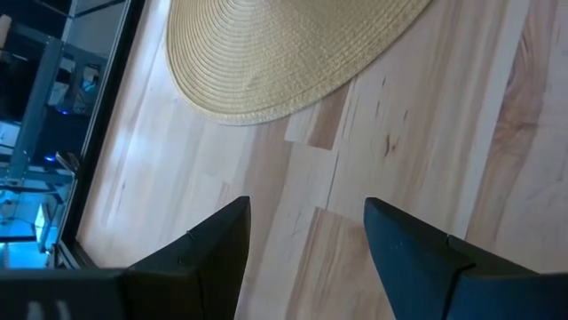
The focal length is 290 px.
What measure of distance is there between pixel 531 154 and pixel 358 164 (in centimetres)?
8.6

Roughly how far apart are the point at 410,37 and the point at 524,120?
8.0 cm

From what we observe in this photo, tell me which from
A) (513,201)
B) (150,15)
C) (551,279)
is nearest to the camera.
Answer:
(551,279)

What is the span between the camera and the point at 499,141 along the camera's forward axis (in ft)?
0.47

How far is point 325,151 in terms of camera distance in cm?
20.2

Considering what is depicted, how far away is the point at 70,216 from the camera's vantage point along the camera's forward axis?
0.44 meters

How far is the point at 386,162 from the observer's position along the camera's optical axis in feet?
0.57

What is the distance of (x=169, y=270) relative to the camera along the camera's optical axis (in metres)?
0.06

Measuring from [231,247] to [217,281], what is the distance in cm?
1.1

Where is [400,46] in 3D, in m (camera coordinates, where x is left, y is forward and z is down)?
(-0.072, 0.181, -0.074)

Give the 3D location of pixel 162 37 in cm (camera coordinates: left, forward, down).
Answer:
(16.7, 38.6, -17.0)

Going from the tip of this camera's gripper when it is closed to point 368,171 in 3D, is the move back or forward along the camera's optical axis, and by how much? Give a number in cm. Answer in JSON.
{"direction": "forward", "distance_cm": 7.1}

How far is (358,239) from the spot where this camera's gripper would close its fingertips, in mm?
80

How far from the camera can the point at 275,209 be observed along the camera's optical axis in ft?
0.72

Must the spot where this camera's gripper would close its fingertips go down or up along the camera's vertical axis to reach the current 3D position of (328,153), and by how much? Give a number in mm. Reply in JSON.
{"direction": "up", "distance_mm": 26}

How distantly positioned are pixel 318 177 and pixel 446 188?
0.08 meters

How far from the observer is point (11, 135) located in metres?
2.58

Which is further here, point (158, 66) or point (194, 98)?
point (158, 66)

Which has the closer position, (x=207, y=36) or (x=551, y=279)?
(x=551, y=279)

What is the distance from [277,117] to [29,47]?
3.56 metres

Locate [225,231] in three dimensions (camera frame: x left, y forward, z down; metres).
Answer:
(0.016, 0.075, 0.018)

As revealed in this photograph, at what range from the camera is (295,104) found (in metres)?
0.22

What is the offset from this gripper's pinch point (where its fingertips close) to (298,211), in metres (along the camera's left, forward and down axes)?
(0.001, 0.097, 0.015)

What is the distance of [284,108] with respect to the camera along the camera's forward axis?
9.04 inches

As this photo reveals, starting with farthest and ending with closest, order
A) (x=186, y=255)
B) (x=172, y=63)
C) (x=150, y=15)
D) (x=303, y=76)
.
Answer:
1. (x=150, y=15)
2. (x=172, y=63)
3. (x=303, y=76)
4. (x=186, y=255)

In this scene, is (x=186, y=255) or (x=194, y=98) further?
(x=194, y=98)

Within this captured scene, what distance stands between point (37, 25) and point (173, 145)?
3558 mm
